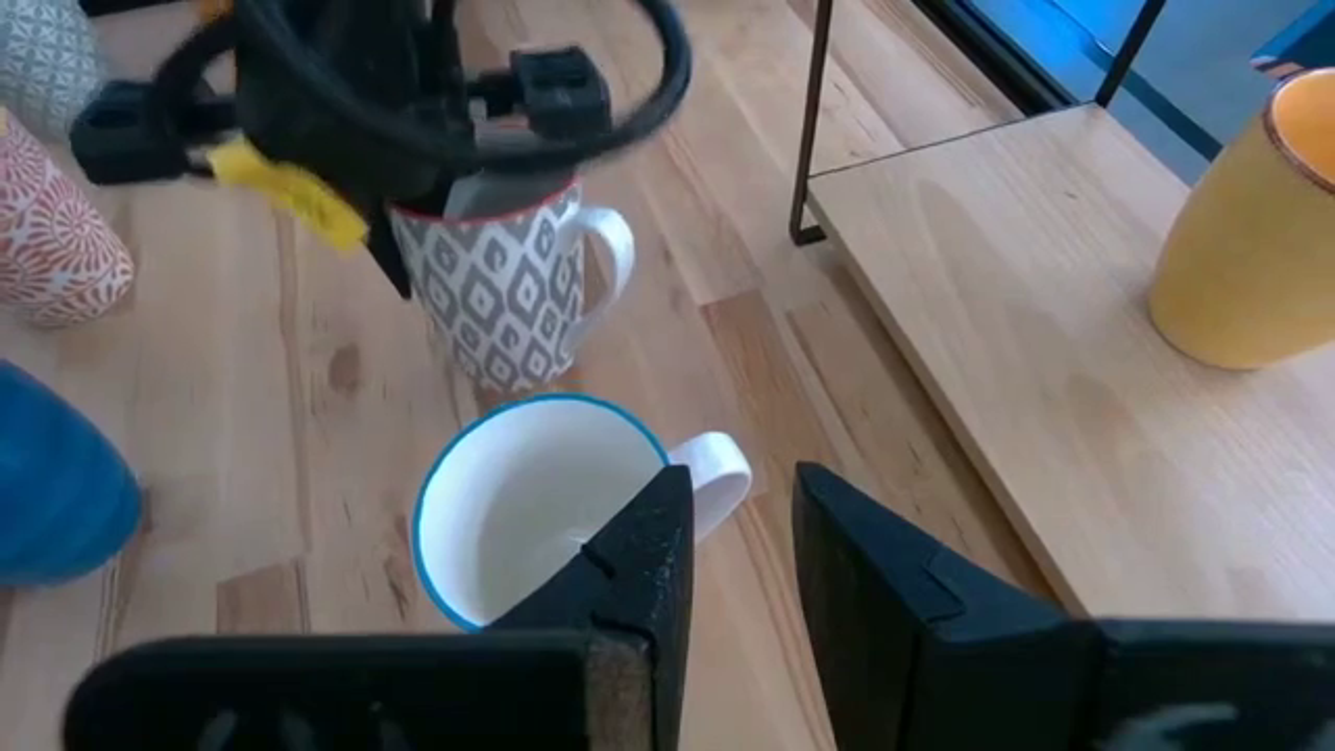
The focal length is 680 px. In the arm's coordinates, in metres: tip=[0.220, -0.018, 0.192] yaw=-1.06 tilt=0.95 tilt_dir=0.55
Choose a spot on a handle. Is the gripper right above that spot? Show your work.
Handle: at (710, 464)
Spot straight below the gripper: (729, 696)
Error right in the picture ~ -0.006 m
Error up in the picture ~ 0.059 m
Picture right, in the arm's axes = (cos(yaw), sin(yaw)) = (cos(-1.06), sin(-1.06)) = (0.489, -0.872)
Picture up, in the arm's axes = (-sin(yaw), cos(yaw)) = (0.872, 0.489)
Move = error right * picture right + error up * picture up = -0.006 * (0.489, -0.872) + 0.059 * (0.872, 0.489) = (0.049, 0.034) m
New position = tip + move = (0.220, -0.018) + (0.049, 0.034) = (0.269, 0.016) m
Distance to move = sqrt(0.049**2 + 0.034**2) = 0.060 m
Lined up (within 0.02 m)? 0.060 >= 0.02, so no
